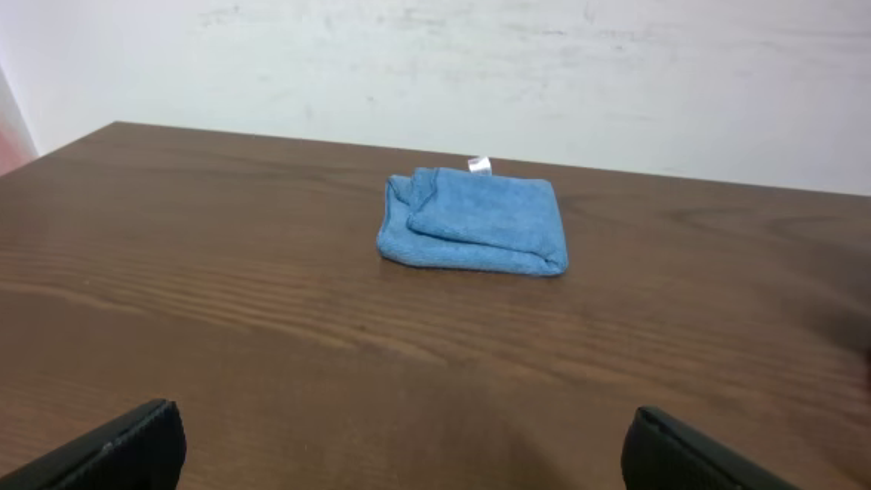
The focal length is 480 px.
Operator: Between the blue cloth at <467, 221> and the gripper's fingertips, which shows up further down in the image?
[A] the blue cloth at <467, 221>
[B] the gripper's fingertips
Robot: [B]
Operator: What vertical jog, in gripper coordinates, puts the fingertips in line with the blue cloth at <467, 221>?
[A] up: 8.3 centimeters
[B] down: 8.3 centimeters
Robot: [B]
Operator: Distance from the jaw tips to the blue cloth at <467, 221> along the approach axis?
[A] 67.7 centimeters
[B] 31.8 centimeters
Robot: [B]
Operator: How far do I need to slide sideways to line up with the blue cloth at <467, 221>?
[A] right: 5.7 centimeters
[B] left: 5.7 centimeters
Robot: [A]
